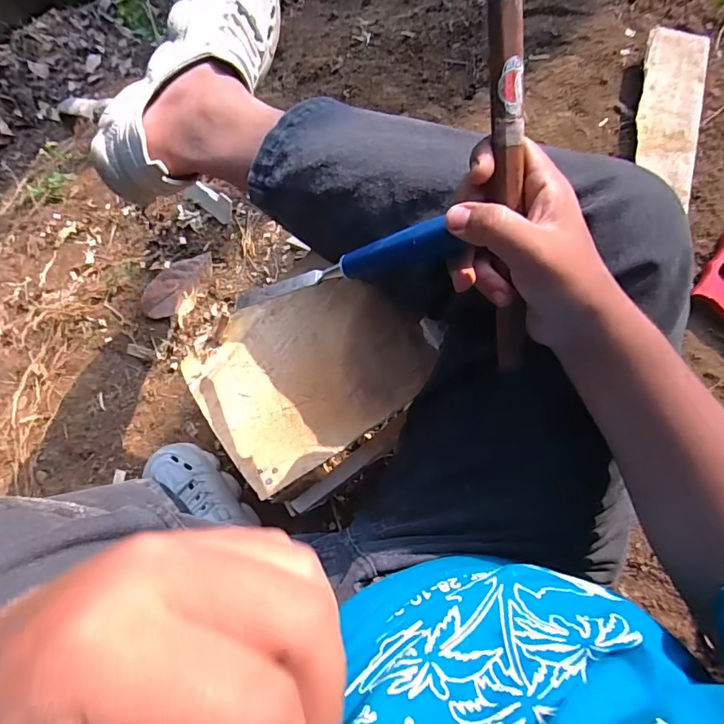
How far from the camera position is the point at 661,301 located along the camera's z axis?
12.87 inches

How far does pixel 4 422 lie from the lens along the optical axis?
72.6 centimetres

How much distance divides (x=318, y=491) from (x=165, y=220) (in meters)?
0.559

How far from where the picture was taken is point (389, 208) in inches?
14.39

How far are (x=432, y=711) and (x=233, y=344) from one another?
1.092ft

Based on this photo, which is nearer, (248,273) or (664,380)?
(664,380)

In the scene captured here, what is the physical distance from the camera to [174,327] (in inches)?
27.80

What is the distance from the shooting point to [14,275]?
971 mm

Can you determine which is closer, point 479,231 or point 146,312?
point 479,231

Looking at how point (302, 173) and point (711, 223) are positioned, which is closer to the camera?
point (302, 173)

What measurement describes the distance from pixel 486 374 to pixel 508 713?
20.2cm

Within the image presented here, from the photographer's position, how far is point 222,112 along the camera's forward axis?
0.437 meters

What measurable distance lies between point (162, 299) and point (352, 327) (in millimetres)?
416

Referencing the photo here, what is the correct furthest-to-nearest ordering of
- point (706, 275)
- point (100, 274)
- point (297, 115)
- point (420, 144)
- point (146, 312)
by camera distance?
1. point (100, 274)
2. point (146, 312)
3. point (706, 275)
4. point (297, 115)
5. point (420, 144)

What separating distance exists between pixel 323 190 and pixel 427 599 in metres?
0.313

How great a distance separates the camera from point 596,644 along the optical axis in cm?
25.3

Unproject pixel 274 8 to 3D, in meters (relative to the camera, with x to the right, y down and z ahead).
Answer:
(-0.099, -0.399, 0.536)

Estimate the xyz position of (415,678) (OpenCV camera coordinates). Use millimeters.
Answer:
(28, 164, 246)

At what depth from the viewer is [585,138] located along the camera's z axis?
682 millimetres

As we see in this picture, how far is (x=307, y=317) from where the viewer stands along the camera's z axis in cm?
45.2

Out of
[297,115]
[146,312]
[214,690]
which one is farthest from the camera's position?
[146,312]

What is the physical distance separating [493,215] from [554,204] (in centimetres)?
5.2

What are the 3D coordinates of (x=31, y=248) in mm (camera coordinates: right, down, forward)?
(-714, -246, 1023)
